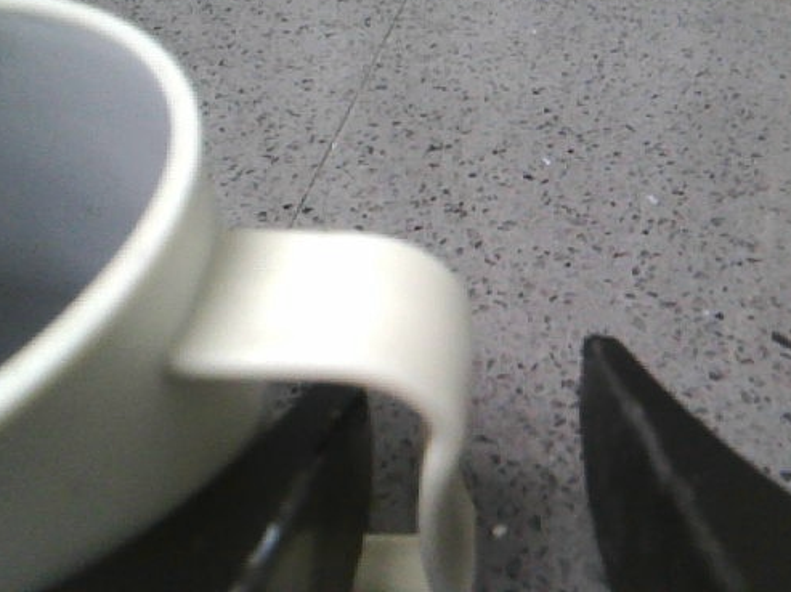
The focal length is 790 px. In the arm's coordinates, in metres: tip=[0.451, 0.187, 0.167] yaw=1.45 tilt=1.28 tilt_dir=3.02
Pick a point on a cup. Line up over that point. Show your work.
Cup: pixel (127, 326)
Where the gripper would land: (489, 545)
Gap right in the image: about -0.028 m
Gap up in the image: about -0.032 m (as if seen from straight overhead; perspective puts the point's pixel above the landing spot)
Image right, in the arm's axes = (cos(yaw), sin(yaw)) = (cos(1.45), sin(1.45)) = (0.121, 0.993)
Image up, in the arm's axes = (-sin(yaw), cos(yaw)) = (-0.993, 0.121)
Move = gap right * image right + gap up * image up = -0.028 * (0.121, 0.993) + (-0.032) * (-0.993, 0.121) = (0.028, -0.032) m
Goal = tip + move = (0.451, 0.187) + (0.028, -0.032) = (0.479, 0.155) m
Length of the move = sqrt(0.028^2 + (-0.032)^2) = 0.043 m
Lined up before the move (within 0.02 m)? 0.043 >= 0.02, so no
